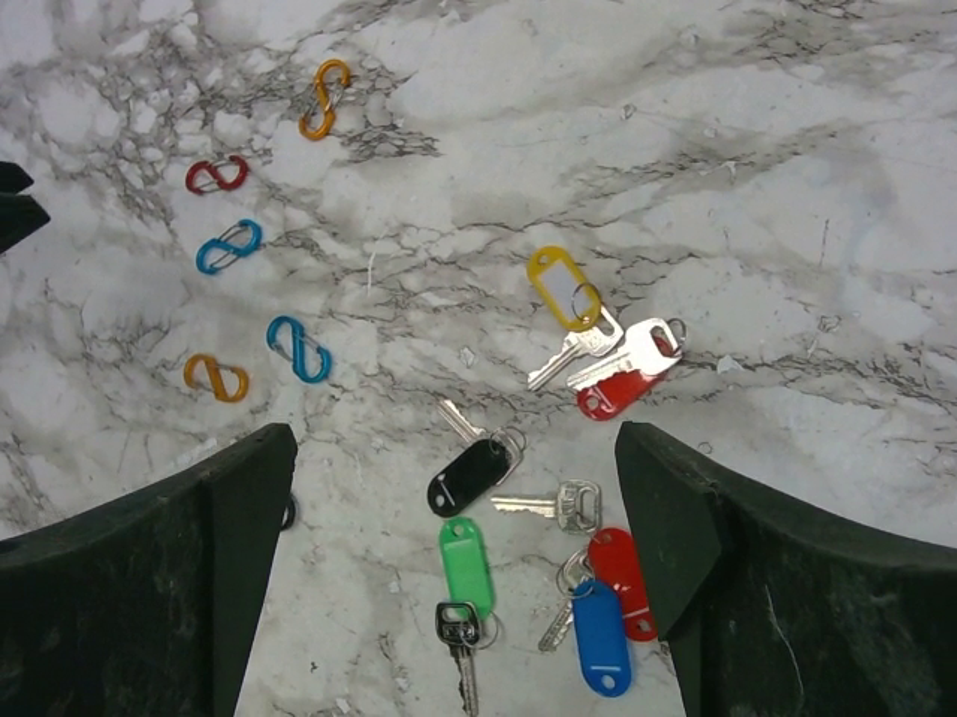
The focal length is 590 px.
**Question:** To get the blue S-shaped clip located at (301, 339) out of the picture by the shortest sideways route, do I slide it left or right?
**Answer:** Left.

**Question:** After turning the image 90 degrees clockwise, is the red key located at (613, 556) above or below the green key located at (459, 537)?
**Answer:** Below.

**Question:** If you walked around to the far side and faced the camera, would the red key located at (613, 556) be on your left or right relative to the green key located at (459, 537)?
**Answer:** Left.

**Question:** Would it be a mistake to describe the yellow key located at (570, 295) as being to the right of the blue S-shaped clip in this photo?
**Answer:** No.

